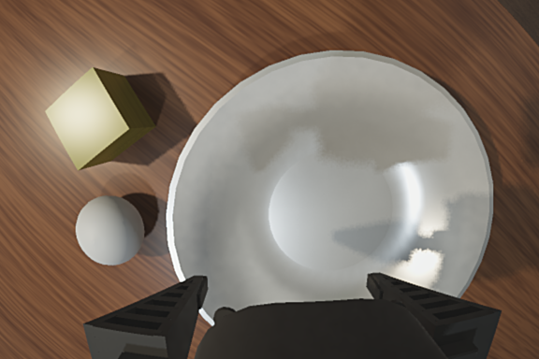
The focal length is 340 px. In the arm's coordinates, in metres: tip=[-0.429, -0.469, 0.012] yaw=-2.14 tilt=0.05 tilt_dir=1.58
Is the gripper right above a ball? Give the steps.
Ball: at (109, 230)
Where the gripper would land: (284, 221)
Error right in the image ≈ -0.095 m
Error up in the image ≈ 0.002 m
Image right, in the arm's axes = (cos(yaw), sin(yaw)) = (cos(-2.14), sin(-2.14)) = (-0.539, -0.842)
Image up, in the arm's axes = (-sin(yaw), cos(yaw)) = (0.842, -0.539)
Move = error right × image right + error up × image up = -0.095 × (-0.539, -0.842) + 0.002 × (0.842, -0.539) = (0.053, 0.079) m
Goal = tip + move = (-0.429, -0.469) + (0.053, 0.079) = (-0.376, -0.390) m
Distance to move = √(0.053² + 0.079²) = 0.095 m
Lined up (within 0.02 m)? 0.095 ≥ 0.02, so no
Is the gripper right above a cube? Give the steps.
Cube: at (98, 118)
Where the gripper would land: (284, 221)
Error right in the image ≈ -0.098 m
Error up in the image ≈ 0.063 m
Image right, in the arm's axes = (cos(yaw), sin(yaw)) = (cos(-2.14), sin(-2.14)) = (-0.539, -0.842)
Image up, in the arm's axes = (-sin(yaw), cos(yaw)) = (0.842, -0.539)
Move = error right × image right + error up × image up = -0.098 × (-0.539, -0.842) + 0.063 × (0.842, -0.539) = (0.106, 0.049) m
Goal = tip + move = (-0.429, -0.469) + (0.106, 0.049) = (-0.323, -0.420) m
Distance to move = √(0.106² + 0.049²) = 0.117 m
Lined up (within 0.02 m)? 0.117 ≥ 0.02, so no
